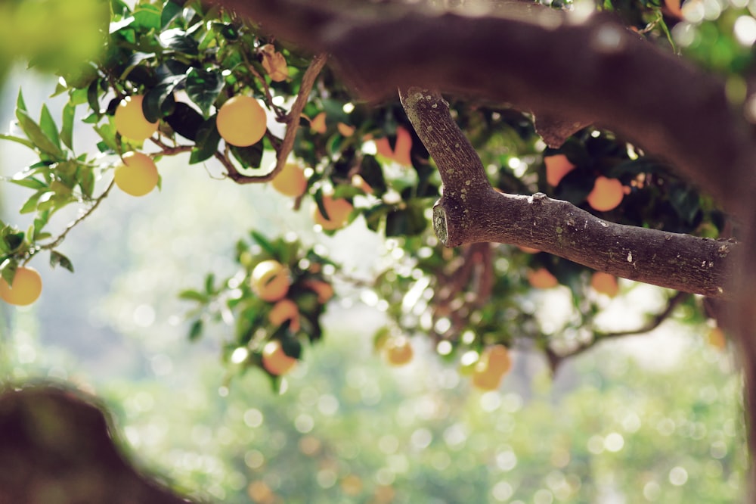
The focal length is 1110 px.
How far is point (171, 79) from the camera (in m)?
1.491
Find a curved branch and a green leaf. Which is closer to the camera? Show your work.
Curved branch: pixel (554, 217), depth ≈ 134.4 cm
Green leaf: pixel (38, 135), depth ≈ 158.9 cm
Depths: 134.4 < 158.9
Answer: curved branch
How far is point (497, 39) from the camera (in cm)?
93.4
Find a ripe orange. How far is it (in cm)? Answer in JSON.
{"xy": [242, 121], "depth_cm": 147.5}
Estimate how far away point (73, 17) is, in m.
0.891
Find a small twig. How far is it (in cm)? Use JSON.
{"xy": [606, 336], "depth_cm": 223.2}
